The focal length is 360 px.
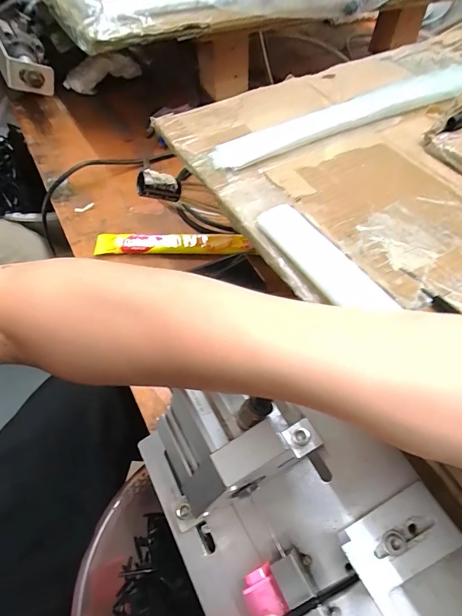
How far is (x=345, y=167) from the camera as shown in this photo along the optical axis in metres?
0.285

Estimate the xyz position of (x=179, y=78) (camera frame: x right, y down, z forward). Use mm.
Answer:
(-101, -446, 774)

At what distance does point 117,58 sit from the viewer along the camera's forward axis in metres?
0.644

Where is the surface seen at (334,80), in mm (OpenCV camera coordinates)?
(105, -226, 392)

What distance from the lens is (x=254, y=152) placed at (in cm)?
29.4

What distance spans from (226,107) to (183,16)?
0.241m

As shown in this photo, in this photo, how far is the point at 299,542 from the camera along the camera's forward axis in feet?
0.681

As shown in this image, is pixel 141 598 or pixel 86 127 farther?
pixel 86 127

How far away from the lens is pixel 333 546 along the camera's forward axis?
20.2 centimetres

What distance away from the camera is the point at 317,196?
266mm

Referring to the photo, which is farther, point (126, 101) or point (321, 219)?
point (126, 101)

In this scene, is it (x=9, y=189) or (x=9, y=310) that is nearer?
(x=9, y=310)

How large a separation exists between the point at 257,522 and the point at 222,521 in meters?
0.024

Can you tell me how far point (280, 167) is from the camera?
292 millimetres

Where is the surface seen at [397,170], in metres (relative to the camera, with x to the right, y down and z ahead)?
(0.123, -0.099, 0.277)

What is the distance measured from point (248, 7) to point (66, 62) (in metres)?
0.336

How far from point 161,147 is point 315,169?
13.33 inches

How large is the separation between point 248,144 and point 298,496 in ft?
0.857

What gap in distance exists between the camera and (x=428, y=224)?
24.2 centimetres

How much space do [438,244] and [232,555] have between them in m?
0.237

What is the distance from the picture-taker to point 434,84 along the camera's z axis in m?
0.339

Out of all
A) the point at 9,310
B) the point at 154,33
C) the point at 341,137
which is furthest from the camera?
the point at 154,33

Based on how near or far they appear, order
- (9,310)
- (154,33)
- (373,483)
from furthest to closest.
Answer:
(154,33) → (373,483) → (9,310)
